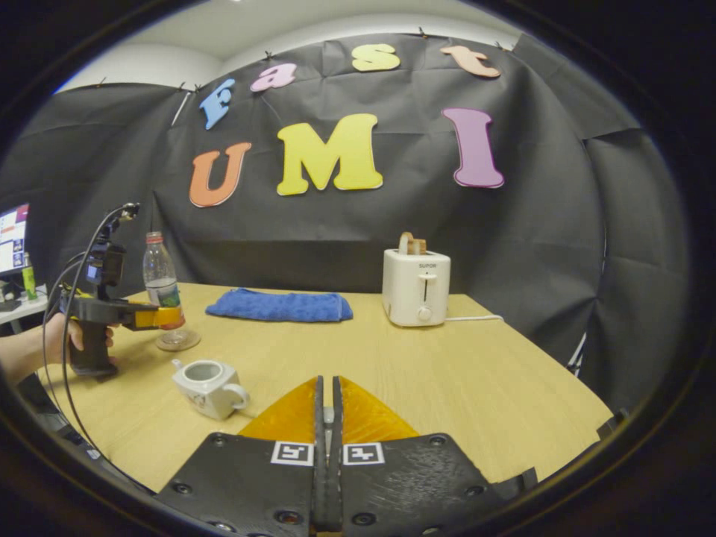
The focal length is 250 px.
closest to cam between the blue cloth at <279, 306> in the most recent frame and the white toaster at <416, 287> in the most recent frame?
The white toaster.
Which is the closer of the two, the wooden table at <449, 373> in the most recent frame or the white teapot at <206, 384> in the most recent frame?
The white teapot.
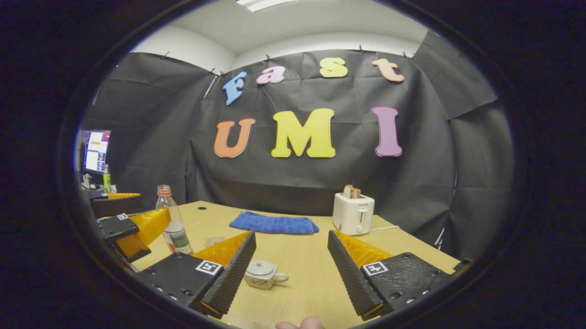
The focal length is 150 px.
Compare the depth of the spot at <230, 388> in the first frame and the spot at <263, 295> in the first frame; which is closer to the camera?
The spot at <230, 388> in the first frame.
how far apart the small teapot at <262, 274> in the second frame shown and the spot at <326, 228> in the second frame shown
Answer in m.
0.440 m.
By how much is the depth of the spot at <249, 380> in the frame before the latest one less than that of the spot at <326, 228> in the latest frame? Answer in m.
0.309 m.
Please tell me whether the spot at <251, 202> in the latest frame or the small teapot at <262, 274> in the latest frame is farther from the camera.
The spot at <251, 202> in the latest frame.
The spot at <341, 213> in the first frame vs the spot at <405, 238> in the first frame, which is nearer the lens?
The spot at <405, 238> in the first frame.
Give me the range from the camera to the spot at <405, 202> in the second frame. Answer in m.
0.581 m.
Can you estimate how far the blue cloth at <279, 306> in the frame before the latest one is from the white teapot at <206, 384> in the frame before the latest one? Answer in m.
0.386 m.
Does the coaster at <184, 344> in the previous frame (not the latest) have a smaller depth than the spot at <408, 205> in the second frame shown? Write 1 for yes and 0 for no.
1
